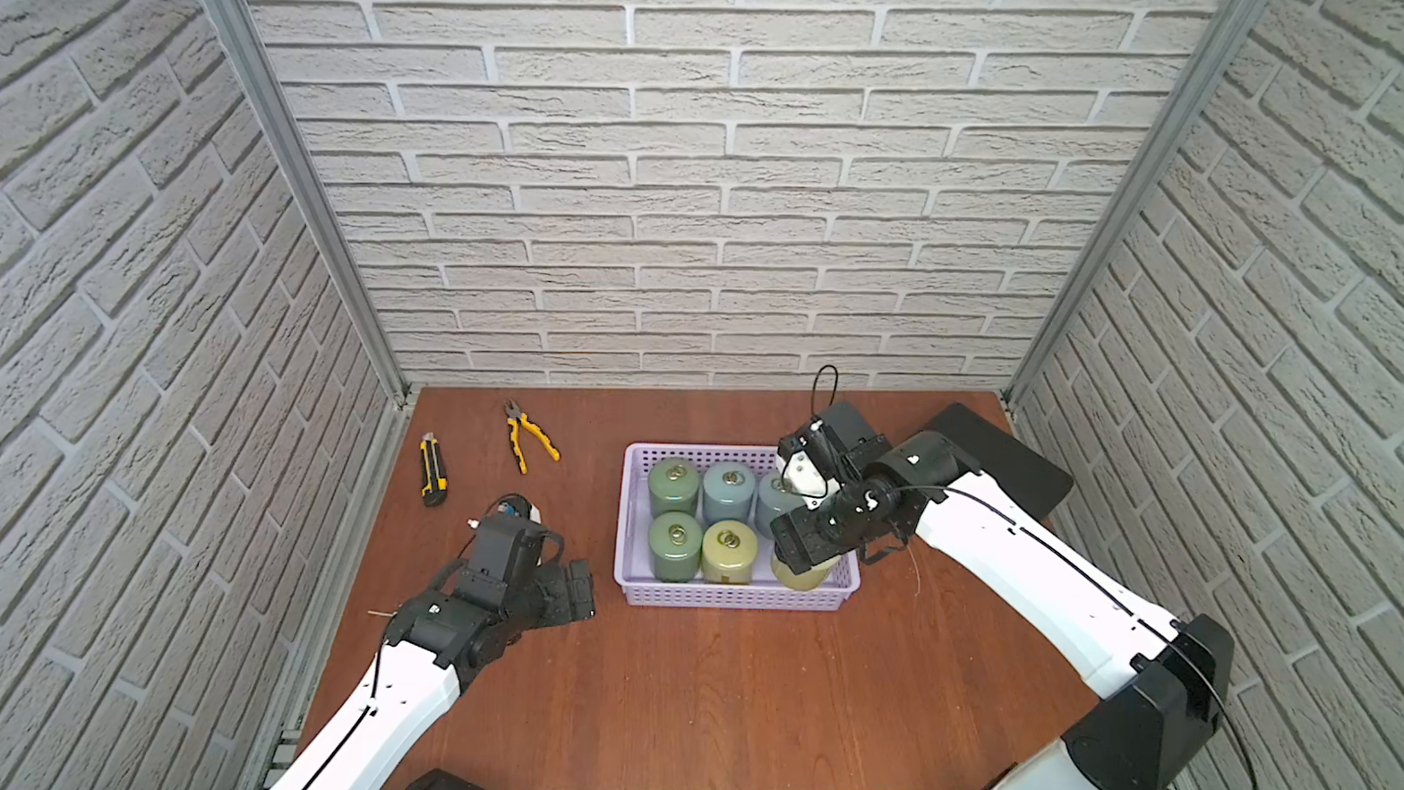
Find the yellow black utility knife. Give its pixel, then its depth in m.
(434, 487), 1.068 m
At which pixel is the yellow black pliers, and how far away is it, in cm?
(517, 418), 116.3 cm
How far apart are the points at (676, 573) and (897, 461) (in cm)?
49.6
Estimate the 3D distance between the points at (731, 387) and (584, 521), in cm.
40.7
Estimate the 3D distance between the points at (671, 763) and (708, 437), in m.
0.544
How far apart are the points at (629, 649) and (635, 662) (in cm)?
1.9
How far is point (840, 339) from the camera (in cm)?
118.0
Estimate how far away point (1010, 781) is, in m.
0.637
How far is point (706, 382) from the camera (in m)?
1.259
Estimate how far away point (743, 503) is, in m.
0.985
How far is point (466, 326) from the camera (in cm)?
115.7
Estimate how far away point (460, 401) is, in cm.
121.6
